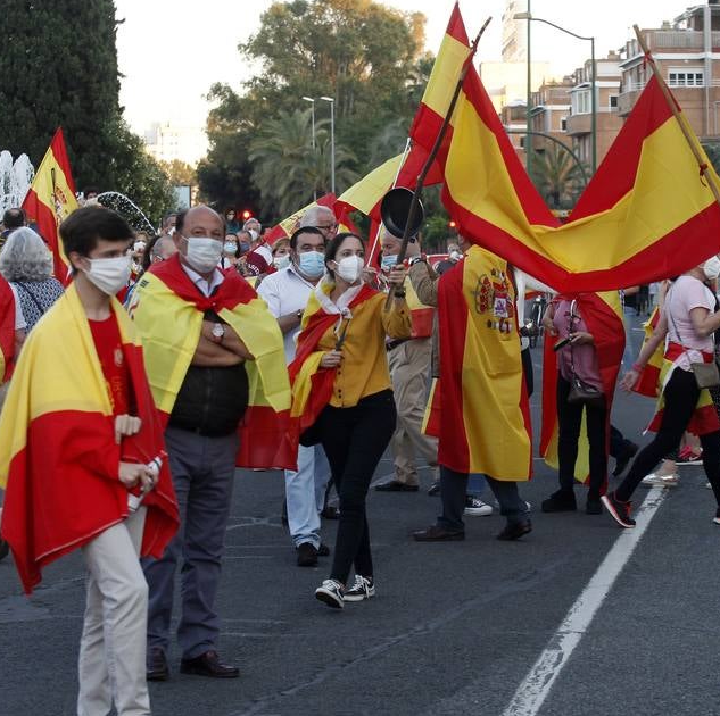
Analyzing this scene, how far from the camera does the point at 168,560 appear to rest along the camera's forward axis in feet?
23.6

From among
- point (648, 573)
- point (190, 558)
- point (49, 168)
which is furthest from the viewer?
point (49, 168)

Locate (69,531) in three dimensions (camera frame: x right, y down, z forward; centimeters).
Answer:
(-92, 55, 576)

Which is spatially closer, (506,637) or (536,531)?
(506,637)

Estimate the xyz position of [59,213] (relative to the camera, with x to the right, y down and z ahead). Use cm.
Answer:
(-304, -147, 1818)

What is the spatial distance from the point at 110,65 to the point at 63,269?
36496 mm

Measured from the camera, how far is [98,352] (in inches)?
233

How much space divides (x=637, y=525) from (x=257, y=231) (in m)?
15.7

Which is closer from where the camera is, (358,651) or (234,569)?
(358,651)

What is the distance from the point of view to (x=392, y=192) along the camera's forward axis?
379 inches

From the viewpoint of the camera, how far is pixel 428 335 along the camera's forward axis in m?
13.5

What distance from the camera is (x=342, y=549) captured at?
27.8 ft

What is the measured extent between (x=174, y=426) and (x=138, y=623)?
150 cm

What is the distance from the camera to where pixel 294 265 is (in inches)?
401

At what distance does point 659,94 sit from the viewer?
1060cm

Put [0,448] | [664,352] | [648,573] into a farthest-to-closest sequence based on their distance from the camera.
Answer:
[664,352], [648,573], [0,448]

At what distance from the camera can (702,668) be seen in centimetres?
725

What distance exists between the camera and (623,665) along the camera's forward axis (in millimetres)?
7292

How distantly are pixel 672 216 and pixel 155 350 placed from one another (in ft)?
13.9

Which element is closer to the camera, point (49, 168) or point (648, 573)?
point (648, 573)

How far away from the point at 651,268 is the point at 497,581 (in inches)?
86.1

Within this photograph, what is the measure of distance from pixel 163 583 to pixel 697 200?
14.7 feet

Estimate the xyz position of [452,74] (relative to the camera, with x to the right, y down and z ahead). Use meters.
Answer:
(0.54, -1.65, 10.46)
